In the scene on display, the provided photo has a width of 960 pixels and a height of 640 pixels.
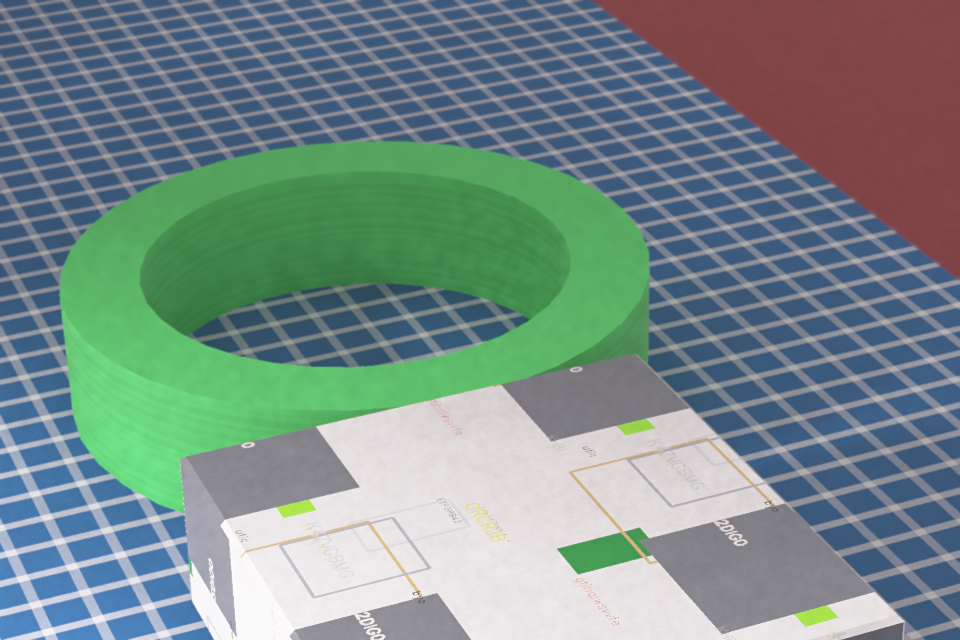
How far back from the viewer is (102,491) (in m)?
0.422

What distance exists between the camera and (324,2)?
621mm

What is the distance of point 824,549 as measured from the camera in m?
0.353

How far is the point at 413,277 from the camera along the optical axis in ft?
1.591

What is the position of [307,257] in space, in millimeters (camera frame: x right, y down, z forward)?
(-33, -12, 482)

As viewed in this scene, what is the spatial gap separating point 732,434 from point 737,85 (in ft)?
5.555

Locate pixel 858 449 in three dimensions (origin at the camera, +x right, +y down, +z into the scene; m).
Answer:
(0.065, 0.022, 0.429)

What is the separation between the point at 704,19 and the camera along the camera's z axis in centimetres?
223.8

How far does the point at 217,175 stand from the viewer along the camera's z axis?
47.5 cm

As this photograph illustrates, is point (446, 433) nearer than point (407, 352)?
Yes

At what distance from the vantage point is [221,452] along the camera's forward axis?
0.379 m

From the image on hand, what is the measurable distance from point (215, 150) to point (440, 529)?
203 millimetres

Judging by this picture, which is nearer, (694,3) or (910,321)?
(910,321)

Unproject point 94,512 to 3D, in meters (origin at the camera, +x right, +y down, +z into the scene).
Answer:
(-0.064, 0.032, 0.416)

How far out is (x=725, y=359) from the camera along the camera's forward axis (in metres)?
0.458

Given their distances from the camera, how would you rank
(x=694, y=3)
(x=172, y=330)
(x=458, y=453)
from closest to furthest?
(x=458, y=453) → (x=172, y=330) → (x=694, y=3)

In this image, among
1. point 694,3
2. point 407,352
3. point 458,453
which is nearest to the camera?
point 458,453

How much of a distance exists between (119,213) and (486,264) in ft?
0.229

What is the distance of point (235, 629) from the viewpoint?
0.367 m

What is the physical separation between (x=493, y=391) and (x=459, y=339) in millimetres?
73

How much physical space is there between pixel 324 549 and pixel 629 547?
0.043 m

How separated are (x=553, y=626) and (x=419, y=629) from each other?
0.018 meters

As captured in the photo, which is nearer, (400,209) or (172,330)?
(172,330)
